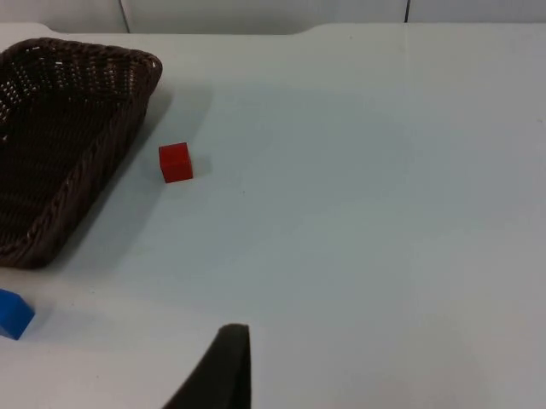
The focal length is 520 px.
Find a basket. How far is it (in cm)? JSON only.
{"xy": [74, 97], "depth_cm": 66.3}
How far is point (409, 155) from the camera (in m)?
0.57
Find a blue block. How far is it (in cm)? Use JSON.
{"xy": [15, 313], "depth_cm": 44.1}
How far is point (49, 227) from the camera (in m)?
0.45
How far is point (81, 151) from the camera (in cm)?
59.5
